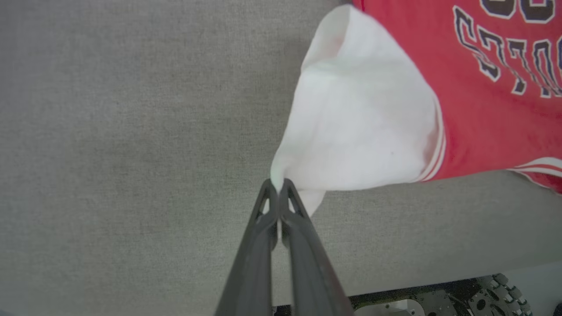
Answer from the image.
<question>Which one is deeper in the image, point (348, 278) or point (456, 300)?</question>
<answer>Point (456, 300).</answer>
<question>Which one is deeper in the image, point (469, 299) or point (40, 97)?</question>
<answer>Point (469, 299).</answer>
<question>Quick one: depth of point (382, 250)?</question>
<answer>21.7 centimetres.</answer>
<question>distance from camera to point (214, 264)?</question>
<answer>20.4 centimetres.</answer>
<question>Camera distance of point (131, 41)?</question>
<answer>19.1 centimetres.</answer>
